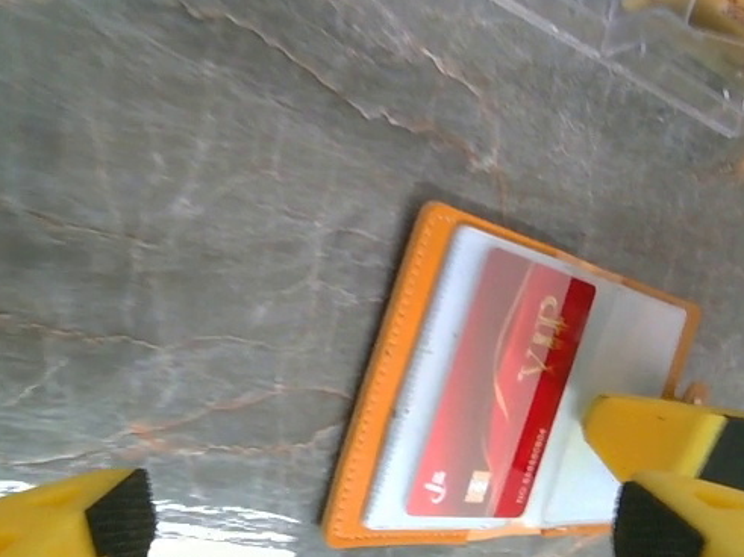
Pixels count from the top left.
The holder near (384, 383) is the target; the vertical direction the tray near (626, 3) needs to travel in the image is down.
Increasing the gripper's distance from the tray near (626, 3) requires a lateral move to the left.
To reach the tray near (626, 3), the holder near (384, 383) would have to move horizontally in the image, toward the right.
